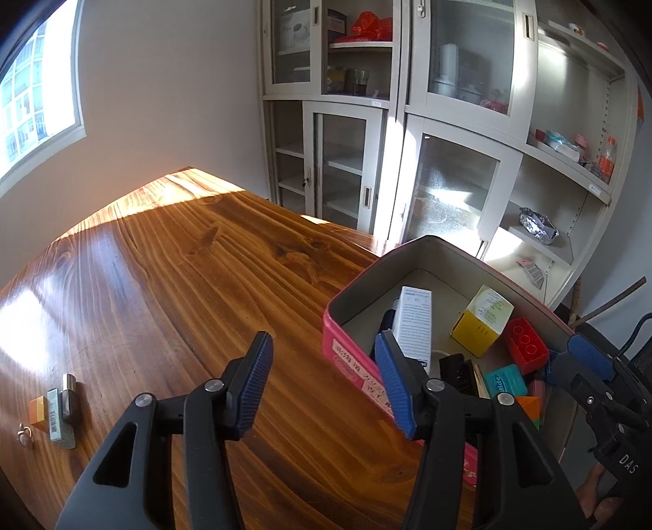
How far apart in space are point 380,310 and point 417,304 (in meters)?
0.087

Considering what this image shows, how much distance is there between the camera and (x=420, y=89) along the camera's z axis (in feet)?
2.131

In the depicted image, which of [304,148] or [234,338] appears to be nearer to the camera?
[234,338]

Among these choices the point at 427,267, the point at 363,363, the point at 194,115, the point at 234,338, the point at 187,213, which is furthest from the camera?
the point at 194,115

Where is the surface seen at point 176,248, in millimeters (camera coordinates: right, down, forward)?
(-227, -38, 343)

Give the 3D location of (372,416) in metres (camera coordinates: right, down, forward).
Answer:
(0.042, 0.120, 0.182)

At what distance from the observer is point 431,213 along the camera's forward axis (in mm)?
936

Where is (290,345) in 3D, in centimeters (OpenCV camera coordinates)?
(-3.0, 7.0, 23.3)

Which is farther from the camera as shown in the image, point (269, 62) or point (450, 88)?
point (269, 62)

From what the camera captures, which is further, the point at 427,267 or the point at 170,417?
the point at 427,267

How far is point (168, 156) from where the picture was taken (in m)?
0.981

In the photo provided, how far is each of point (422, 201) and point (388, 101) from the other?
42.4 centimetres

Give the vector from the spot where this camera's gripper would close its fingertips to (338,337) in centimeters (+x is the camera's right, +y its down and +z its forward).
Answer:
(1.2, 1.3, 5.2)

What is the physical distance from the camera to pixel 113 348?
209 millimetres

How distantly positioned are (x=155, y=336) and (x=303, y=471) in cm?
20.7

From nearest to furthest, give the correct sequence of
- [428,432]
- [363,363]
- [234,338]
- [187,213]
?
1. [428,432]
2. [363,363]
3. [234,338]
4. [187,213]

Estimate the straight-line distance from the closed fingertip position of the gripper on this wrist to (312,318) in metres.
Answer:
0.128

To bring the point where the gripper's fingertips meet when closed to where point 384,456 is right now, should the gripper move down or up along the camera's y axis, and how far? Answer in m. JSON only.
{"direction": "down", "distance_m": 0.110}

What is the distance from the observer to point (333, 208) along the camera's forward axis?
135.3cm

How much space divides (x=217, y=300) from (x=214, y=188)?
1.118ft

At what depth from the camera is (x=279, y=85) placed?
103.6 cm

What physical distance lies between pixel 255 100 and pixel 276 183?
0.574 meters

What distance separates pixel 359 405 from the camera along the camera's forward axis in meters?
0.189

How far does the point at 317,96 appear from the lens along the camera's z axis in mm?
938

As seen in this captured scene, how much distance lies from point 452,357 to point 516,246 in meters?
1.194

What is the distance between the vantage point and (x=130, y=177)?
34.31 inches

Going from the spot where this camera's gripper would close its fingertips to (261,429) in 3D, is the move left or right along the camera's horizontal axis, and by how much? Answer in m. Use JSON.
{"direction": "left", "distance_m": 0.049}
